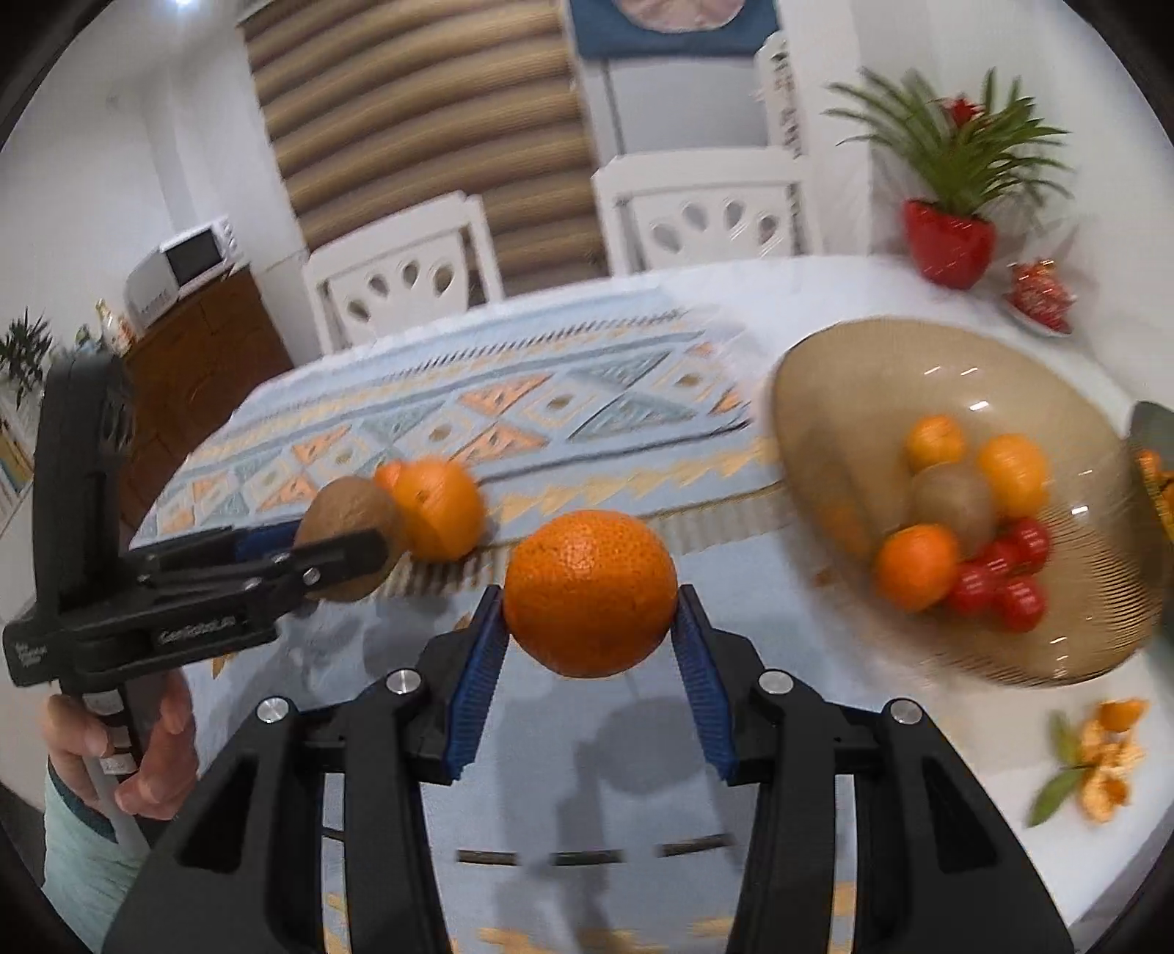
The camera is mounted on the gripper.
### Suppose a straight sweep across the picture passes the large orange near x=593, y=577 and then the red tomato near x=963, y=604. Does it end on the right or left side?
right

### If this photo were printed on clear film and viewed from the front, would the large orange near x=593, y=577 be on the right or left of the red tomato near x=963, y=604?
left

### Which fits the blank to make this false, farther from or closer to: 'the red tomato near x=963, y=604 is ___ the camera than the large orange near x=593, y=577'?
closer to

